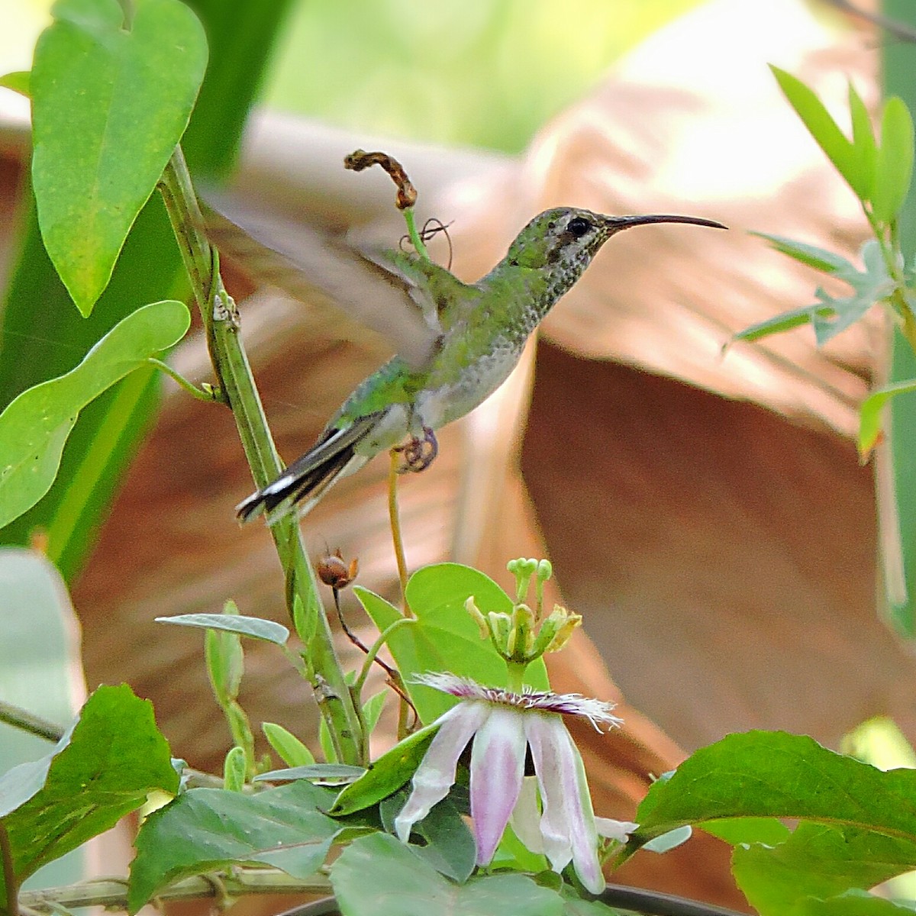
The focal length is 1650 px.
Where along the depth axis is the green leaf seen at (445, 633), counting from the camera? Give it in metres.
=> approx. 0.278 m
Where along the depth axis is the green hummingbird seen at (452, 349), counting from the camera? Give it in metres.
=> approx. 0.338 m
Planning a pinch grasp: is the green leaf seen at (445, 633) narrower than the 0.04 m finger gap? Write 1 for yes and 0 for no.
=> 1
